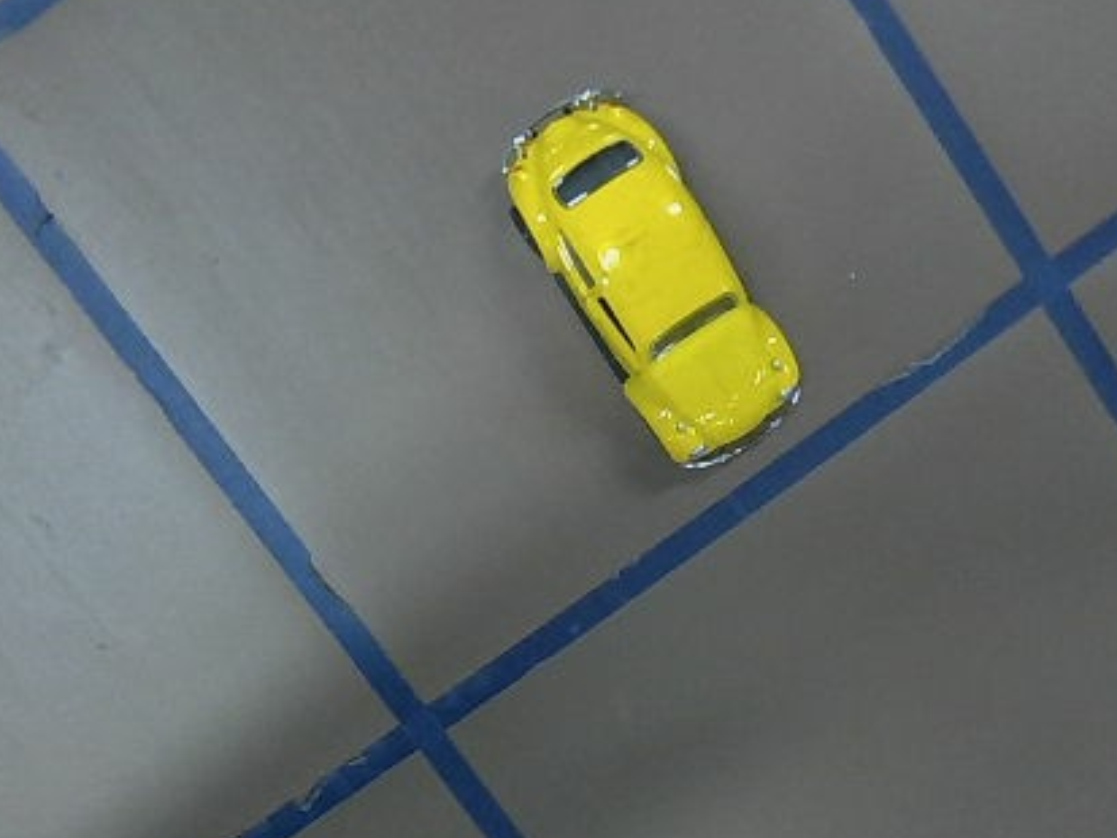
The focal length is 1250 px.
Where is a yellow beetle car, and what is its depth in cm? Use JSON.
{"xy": [701, 360], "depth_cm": 36.2}
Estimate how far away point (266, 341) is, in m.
0.381
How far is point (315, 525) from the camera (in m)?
0.391
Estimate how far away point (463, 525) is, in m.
0.393
